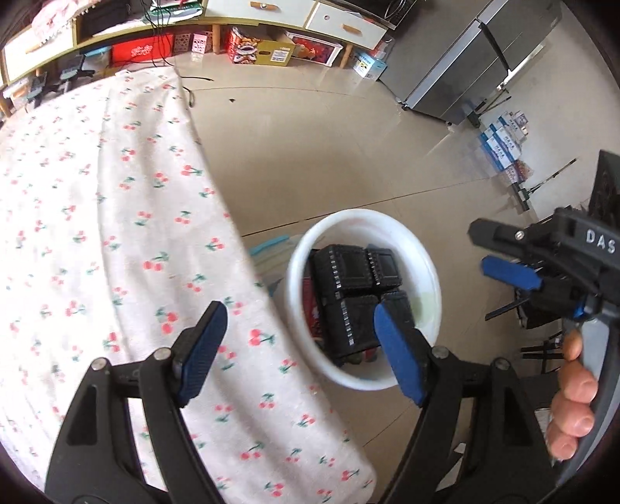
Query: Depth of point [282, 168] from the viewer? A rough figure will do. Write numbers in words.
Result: Sixty-five centimetres
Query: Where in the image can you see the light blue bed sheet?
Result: Not visible
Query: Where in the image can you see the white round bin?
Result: [422, 263]
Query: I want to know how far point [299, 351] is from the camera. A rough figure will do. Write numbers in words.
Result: Seventeen centimetres
